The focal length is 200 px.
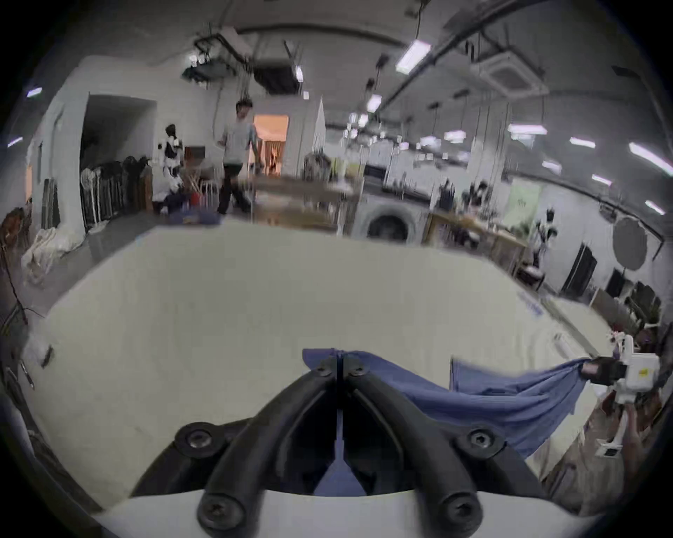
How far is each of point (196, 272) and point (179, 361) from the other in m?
0.301

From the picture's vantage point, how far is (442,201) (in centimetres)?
197.9

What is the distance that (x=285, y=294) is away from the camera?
501 millimetres

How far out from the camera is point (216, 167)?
4.588 meters

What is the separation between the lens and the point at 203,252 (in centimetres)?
58.4

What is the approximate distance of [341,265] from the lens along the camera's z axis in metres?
0.714

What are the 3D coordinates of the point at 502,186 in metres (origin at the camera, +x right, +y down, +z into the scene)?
(5.866, -2.943, 5.048)

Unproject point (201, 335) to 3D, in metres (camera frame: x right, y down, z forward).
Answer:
(-0.266, 0.130, 0.322)

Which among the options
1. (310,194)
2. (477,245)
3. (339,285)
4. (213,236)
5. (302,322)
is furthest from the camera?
(477,245)

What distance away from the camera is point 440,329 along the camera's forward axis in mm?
484

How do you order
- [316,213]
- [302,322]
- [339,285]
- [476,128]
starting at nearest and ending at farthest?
1. [302,322]
2. [339,285]
3. [316,213]
4. [476,128]

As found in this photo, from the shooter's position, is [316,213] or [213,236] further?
[316,213]

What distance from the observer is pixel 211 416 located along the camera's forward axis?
0.670 feet

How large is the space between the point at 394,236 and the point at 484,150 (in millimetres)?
6439

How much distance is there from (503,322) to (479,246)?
4.483 metres

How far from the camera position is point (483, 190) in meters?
3.456

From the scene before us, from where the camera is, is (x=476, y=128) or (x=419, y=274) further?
(x=476, y=128)

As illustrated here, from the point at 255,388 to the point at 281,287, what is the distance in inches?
11.47

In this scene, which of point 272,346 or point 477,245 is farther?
point 477,245

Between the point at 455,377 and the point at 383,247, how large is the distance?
2.383 ft

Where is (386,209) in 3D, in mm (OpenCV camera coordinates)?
(379, -465, 1463)

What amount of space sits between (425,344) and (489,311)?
39.6 centimetres

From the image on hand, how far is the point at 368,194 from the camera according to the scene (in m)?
1.404
